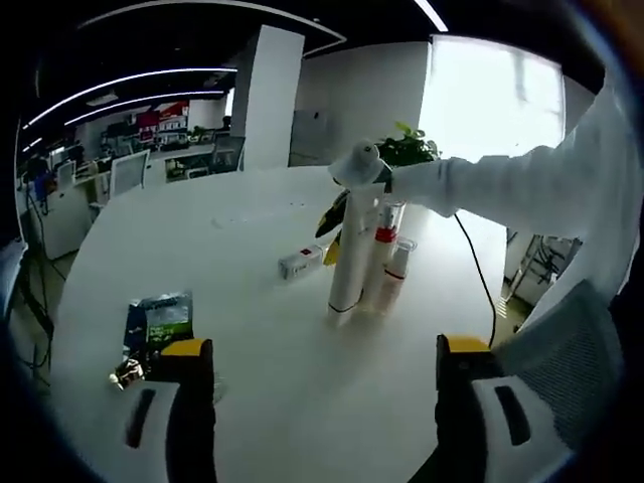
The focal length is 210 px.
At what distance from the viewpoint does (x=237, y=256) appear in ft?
1.238

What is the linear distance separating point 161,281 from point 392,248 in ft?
1.205

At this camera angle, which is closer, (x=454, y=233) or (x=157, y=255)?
(x=157, y=255)

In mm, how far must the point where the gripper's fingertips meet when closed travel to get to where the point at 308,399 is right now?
124

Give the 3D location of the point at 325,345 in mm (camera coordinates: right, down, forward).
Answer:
(0, 128, 240)

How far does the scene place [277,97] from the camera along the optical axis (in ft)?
7.977

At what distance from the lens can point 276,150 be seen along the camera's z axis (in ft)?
9.418

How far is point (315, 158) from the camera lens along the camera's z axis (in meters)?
3.406

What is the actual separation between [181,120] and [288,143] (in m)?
2.429

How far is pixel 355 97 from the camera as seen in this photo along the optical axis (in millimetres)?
2582

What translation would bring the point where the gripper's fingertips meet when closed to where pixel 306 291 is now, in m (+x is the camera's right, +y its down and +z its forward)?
(-0.028, 0.026, 0.199)

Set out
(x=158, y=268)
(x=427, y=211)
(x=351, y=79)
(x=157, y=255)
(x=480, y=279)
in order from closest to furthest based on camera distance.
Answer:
(x=158, y=268), (x=157, y=255), (x=480, y=279), (x=427, y=211), (x=351, y=79)

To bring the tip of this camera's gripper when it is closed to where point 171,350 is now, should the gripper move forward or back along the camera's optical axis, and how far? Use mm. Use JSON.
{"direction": "back", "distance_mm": 53}

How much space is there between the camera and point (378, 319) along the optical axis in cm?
28.7

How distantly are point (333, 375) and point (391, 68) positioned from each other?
127.56 inches

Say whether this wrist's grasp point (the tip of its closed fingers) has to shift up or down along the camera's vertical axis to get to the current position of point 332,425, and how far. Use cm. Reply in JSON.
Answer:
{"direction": "down", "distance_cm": 13.0}

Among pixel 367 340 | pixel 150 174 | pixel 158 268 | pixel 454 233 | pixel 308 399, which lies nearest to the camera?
pixel 308 399

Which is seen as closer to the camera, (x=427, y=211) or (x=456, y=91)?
(x=427, y=211)

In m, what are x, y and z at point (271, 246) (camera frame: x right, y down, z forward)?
(-0.111, 0.008, 0.423)

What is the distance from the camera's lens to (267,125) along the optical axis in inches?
101.45

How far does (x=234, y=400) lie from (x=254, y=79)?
313.2 cm

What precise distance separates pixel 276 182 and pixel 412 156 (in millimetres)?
640

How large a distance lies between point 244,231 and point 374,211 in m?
0.341

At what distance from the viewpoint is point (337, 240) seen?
34.3cm

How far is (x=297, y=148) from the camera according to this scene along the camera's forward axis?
360.5 cm

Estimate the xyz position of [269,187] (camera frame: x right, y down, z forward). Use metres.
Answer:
(-0.217, -0.208, 0.777)

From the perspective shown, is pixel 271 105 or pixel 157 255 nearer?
pixel 157 255
